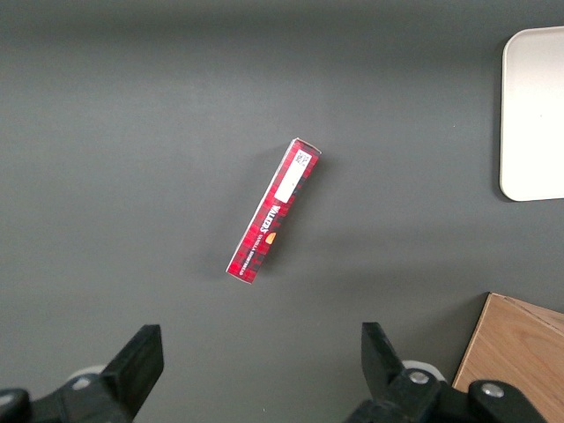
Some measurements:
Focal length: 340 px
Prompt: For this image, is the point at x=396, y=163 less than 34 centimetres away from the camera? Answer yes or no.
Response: No

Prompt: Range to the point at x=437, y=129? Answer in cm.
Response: Approx. 53.5 centimetres

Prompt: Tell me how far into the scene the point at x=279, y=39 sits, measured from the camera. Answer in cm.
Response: Approx. 51.1 centimetres

